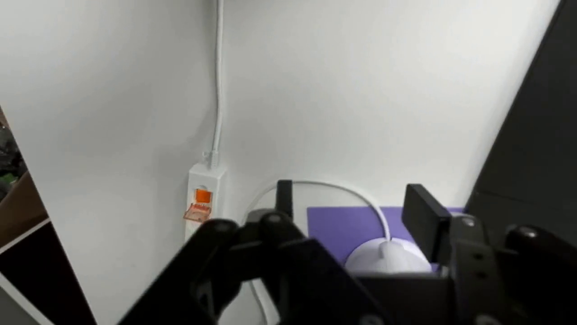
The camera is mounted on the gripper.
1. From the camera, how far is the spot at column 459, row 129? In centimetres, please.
44.1
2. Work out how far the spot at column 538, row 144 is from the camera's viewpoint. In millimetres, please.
433
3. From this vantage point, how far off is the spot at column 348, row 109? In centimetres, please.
45.0
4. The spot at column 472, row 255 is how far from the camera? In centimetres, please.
9.6
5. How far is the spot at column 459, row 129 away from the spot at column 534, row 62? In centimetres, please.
11.3
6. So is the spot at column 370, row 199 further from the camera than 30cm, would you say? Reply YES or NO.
YES.
